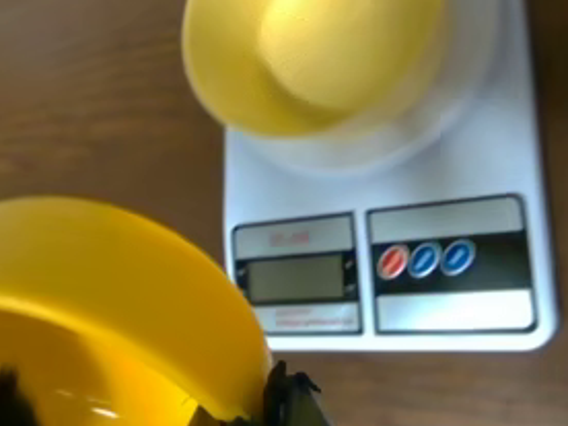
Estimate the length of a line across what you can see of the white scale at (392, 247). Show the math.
True span ~ 14.9 cm
Opposite edges: (227, 146), (536, 118)
Span in the image = sqrt((536 - 227)**2 + (146 - 118)**2) = 310 px
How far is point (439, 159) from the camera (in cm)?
28.5
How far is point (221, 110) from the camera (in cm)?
28.1
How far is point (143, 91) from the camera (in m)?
0.429
